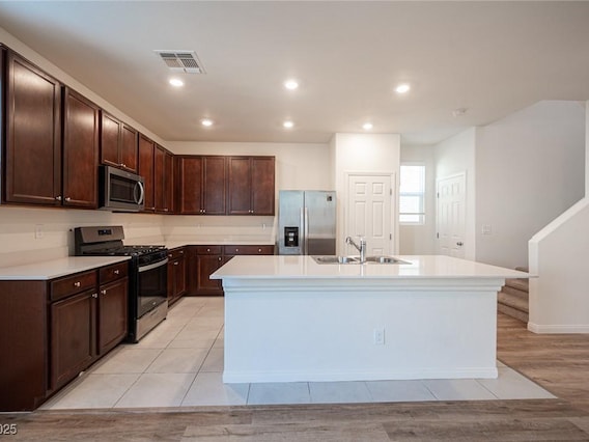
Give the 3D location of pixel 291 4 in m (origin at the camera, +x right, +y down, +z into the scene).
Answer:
(-0.02, -1.41, 2.05)

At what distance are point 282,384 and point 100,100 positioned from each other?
12.0ft

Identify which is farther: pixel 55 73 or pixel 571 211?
pixel 571 211

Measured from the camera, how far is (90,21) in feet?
7.23

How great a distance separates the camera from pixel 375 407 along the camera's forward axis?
213cm

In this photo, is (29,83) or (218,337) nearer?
(29,83)

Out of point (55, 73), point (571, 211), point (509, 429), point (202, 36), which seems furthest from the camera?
point (571, 211)

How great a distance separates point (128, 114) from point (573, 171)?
21.9 feet

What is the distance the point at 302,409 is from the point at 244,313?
2.53 feet

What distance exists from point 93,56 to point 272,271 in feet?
7.91

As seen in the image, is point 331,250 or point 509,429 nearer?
point 509,429

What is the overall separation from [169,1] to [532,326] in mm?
4685

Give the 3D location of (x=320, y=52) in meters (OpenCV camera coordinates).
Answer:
(0.22, -1.40, 2.61)

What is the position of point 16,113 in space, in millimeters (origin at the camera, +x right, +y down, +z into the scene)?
(-1871, -720, 2077)

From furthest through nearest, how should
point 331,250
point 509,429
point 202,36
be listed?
point 331,250 → point 202,36 → point 509,429

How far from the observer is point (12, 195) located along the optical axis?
2067 mm

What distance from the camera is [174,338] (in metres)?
3.31

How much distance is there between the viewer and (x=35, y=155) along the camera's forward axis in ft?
7.43

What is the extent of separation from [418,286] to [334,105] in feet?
7.82

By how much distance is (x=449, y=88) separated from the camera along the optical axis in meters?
3.37

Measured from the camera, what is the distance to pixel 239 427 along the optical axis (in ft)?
6.28

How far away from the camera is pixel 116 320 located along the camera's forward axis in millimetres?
2918

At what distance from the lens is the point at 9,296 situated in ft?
6.54
